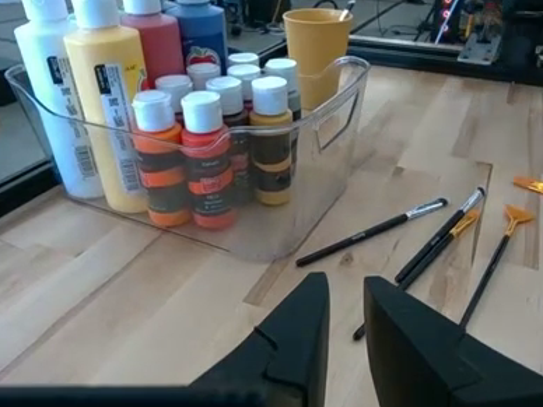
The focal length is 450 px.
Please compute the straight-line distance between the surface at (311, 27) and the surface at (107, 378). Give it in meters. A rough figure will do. approx. 0.42 meters
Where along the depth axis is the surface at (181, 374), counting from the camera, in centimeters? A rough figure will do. approx. 25 centimeters
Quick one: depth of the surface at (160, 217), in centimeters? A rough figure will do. approx. 37 centimeters
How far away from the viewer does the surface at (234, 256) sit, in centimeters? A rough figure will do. approx. 33 centimeters
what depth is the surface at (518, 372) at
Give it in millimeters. approx. 59 millimeters
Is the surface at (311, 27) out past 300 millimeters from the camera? yep
